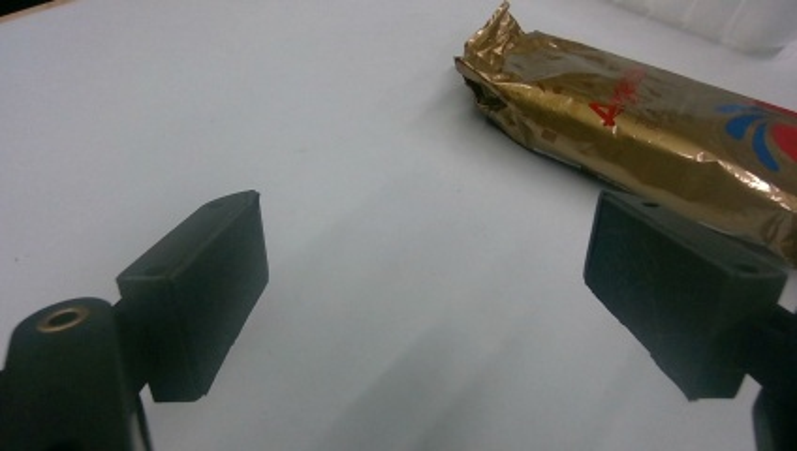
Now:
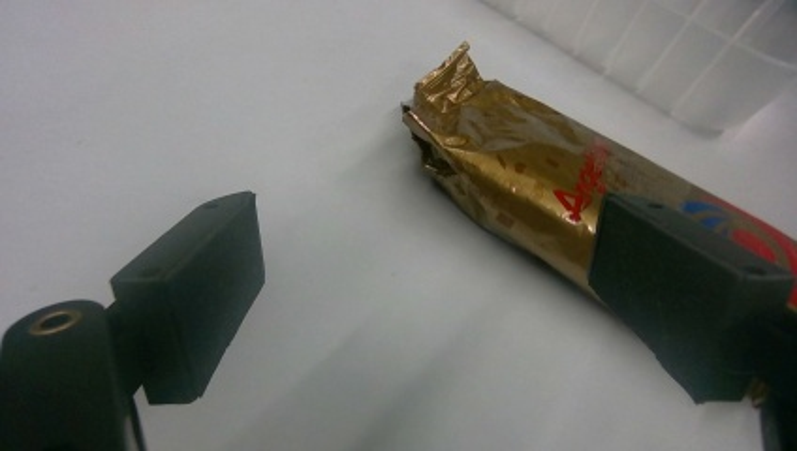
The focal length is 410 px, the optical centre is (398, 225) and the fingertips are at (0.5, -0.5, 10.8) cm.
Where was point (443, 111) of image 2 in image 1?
[491, 62]
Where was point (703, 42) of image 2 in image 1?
out of view
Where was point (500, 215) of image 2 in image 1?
[545, 131]
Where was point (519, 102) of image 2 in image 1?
[559, 45]
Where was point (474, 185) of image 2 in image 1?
[519, 109]
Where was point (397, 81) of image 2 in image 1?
[451, 46]
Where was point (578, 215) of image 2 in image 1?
[611, 120]
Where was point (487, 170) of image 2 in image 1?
[530, 95]
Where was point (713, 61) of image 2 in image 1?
out of view
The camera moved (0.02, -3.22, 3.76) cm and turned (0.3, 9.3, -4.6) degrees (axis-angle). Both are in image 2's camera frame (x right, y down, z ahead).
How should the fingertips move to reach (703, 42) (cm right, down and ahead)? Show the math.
Match in image 1: out of view, so can't triangulate
Estimated depth ~ 21.6 cm
Right of the camera ~ 16.3 cm
Down from the camera ~ -9.8 cm
From the fingertips = (right, down, depth) - fingertips = (16.3, -9.8, 21.6) - (0.5, -0.5, 10.8) = (15.8, -9.3, 10.8) cm
Between the fingers? no
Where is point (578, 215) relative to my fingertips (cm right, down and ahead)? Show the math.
Match in image 1: (611, 120)
Lens distortion: small
Corrected for the turn = (611, 120) rotated by (-0.3, -9.3, 4.6) degrees = (539, 143)
Parallax in y = 143 - 215 = -72 px
Pixels from centre = 143 - 225 = -82 px
Depth = (focal length * move down - pixels from centre * move ahead) / parallax = (410 * (-3.22) - (-82) * 3.76) / (-72) = (-1320.2 - (-308.32)) / (-72) = -1011.88 / (-72) = 14.1 cm
Right of the camera = (x - centre x) * depth / focal length = (578 - 398) * 14.1 / 410 = 6.2 cm
Down from the camera = (y - centre y) * depth / focal length = (215 - 225) * 14.1 / 410 = -0.3 cm
From the fingertips = (right, down, depth) - fingertips = (6.2, -0.3, 14.1) - (0.5, -0.5, 10.8) = (5.7, 0.2, 3.3) cm
Between the fingers? no
